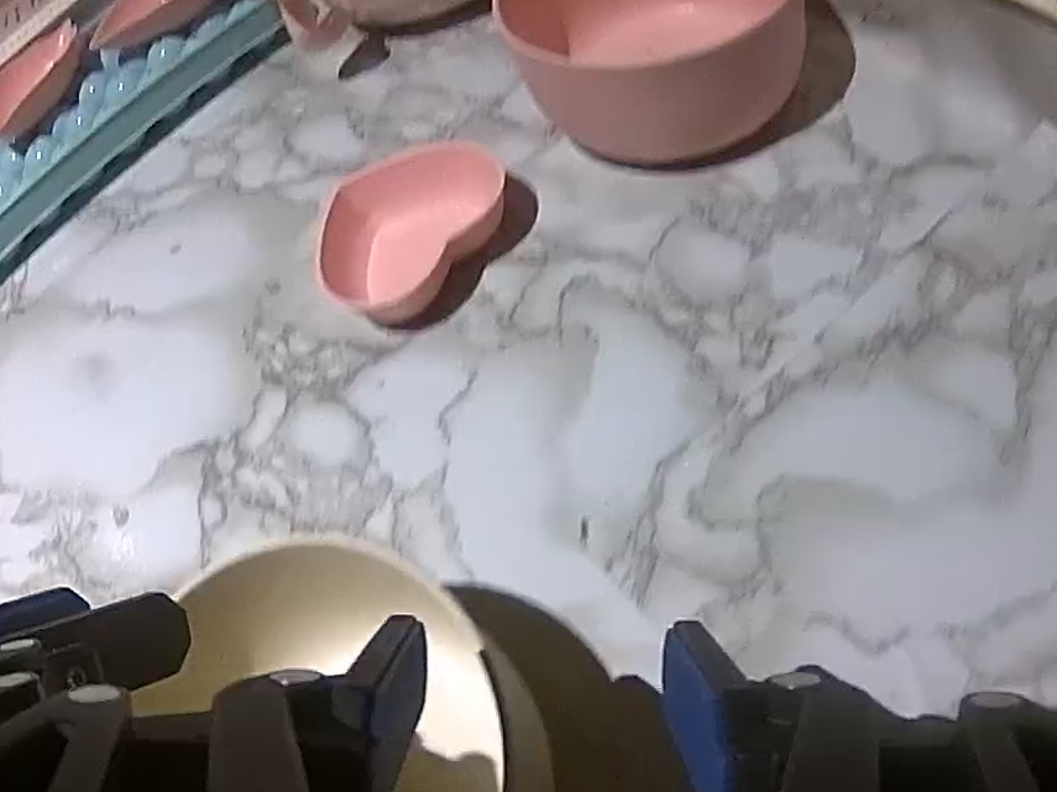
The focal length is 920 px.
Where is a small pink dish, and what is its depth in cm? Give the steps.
Position in the image: (417, 211)
Endpoints: (334, 299), (474, 145)
Apparent size = √((474 - 334)² + (299 - 145)²) = 208 px
Real size ≈ 7.6 cm
Distance = focal length × real size / apparent size = 920 × 7.6 / 208 = 33.6 cm
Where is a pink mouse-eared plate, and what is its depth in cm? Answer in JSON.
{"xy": [40, 78], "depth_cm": 42.4}
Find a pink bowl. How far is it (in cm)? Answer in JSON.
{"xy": [650, 22], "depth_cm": 35.2}
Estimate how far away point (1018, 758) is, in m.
0.074
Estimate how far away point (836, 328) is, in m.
0.268
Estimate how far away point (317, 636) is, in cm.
19.5
